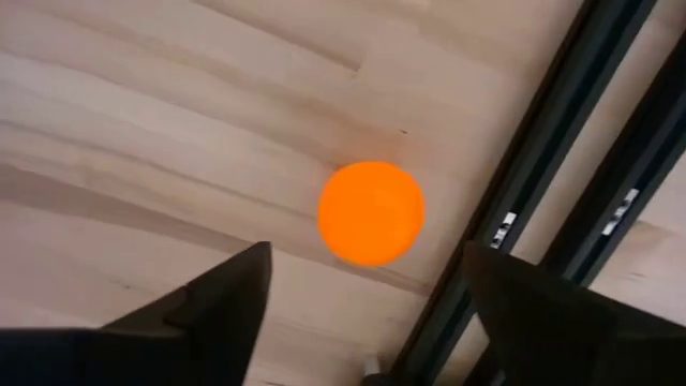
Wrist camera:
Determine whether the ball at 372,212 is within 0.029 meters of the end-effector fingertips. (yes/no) no
